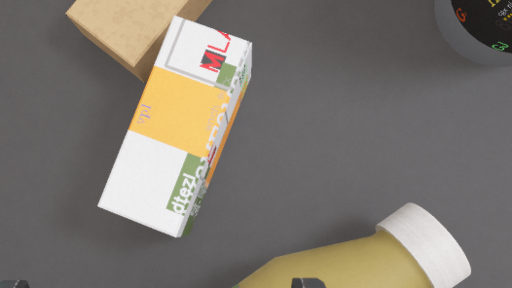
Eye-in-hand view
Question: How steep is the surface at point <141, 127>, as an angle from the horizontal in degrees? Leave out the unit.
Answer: 0

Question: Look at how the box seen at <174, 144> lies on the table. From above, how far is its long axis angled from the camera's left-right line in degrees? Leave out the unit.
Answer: 69

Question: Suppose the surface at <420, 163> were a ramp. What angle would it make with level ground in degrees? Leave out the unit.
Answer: 0

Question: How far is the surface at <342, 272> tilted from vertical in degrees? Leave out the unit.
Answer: 49

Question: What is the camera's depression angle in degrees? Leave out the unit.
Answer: 80

